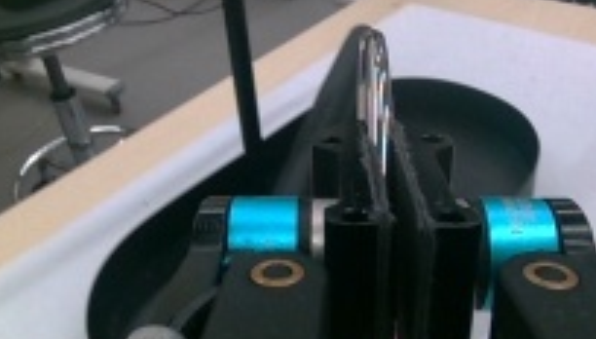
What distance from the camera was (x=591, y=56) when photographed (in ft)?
1.67

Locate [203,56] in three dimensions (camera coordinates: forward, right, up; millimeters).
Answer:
(2011, -298, 355)

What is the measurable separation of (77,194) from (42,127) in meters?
1.42

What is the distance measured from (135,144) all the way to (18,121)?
1.44 m

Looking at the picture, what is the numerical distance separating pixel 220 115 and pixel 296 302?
1.515 ft

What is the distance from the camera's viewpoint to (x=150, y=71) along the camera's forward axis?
77.73 inches

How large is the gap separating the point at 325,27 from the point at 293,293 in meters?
0.59

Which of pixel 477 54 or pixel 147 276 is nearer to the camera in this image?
pixel 147 276

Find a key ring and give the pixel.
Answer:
[372, 83]

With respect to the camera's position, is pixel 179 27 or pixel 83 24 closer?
pixel 83 24

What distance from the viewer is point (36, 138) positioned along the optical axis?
1705mm

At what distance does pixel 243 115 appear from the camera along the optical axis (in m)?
0.36

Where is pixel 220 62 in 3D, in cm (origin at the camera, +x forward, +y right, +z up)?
(196.2, -23.7, 32.8)

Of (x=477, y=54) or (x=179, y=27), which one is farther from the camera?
(x=179, y=27)

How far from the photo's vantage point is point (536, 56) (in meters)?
0.52

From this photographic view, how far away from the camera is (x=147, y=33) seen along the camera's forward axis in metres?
2.20

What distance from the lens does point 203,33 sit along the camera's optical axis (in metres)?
2.16

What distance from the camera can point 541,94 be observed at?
1.545 feet
